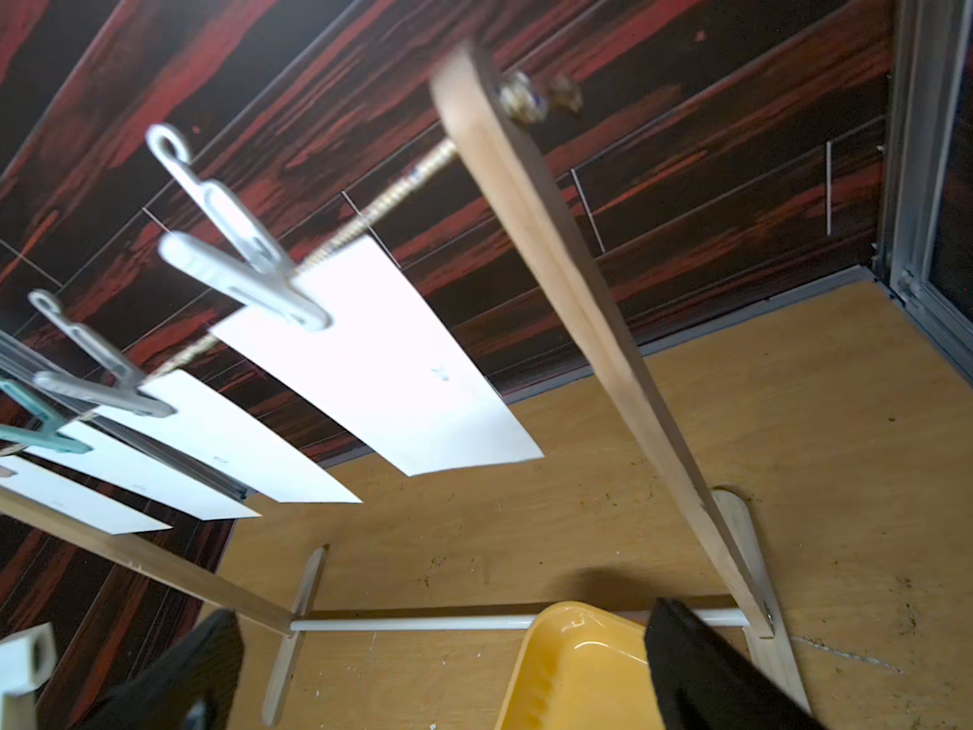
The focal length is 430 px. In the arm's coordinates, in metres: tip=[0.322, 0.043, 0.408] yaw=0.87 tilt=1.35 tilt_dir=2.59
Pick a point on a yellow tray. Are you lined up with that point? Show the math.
Yellow tray: pixel (577, 719)
Going straight down, the gripper lands: below the picture
Error right in the picture ≈ -0.094 m
Error up in the picture ≈ 0.068 m
Picture right, in the arm's axes = (cos(yaw), sin(yaw)) = (cos(0.87), sin(0.87)) = (0.645, 0.764)
Picture up, in the arm's axes = (-sin(yaw), cos(yaw)) = (-0.764, 0.645)
Move = error right × picture right + error up × picture up = -0.094 × (0.645, 0.764) + 0.068 × (-0.764, 0.645) = (-0.113, -0.028) m
Goal = tip + move = (0.322, 0.043) + (-0.113, -0.028) = (0.209, 0.015) m
Distance to move = √((-0.113)² + (-0.028)²) = 0.116 m
Lined up (within 0.02 m)? 0.116 ≥ 0.02, so no
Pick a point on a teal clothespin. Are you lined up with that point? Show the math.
Teal clothespin: pixel (41, 438)
Going straight down, the gripper lands: below the picture
Error right in the picture ≈ -0.281 m
Error up in the picture ≈ 0.148 m
Picture right, in the arm's axes = (cos(yaw), sin(yaw)) = (cos(0.87), sin(0.87)) = (0.645, 0.764)
Picture up, in the arm's axes = (-sin(yaw), cos(yaw)) = (-0.764, 0.645)
Move = error right × picture right + error up × picture up = -0.281 × (0.645, 0.764) + 0.148 × (-0.764, 0.645) = (-0.294, -0.119) m
Goal = tip + move = (0.322, 0.043) + (-0.294, -0.119) = (0.028, -0.076) m
Distance to move = √((-0.294)² + (-0.119)²) = 0.317 m
Lined up (within 0.02 m)? 0.317 ≥ 0.02, so no
